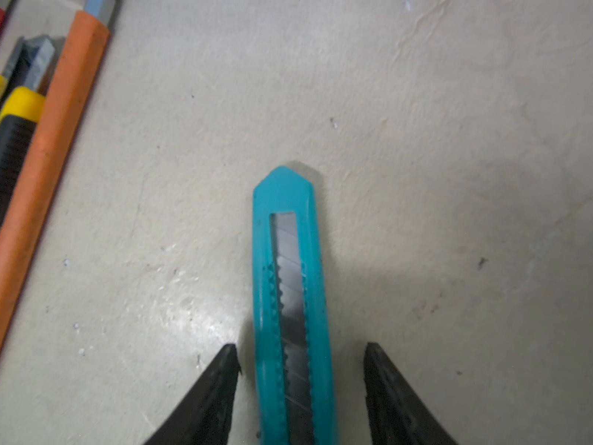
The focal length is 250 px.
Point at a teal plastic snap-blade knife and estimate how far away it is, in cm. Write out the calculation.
Location: (293, 351)
Opposite edges: (254, 309), (325, 304)
Apparent size = sqrt((325 - 254)^2 + (309 - 304)^2) = 71 px
True size: about 2.5 cm
Distance = focal length * true size / apparent size = 250 * 2.5 / 71 = 8.8 cm
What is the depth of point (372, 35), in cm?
10.0
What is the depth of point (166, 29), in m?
0.107
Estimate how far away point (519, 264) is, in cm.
9.4
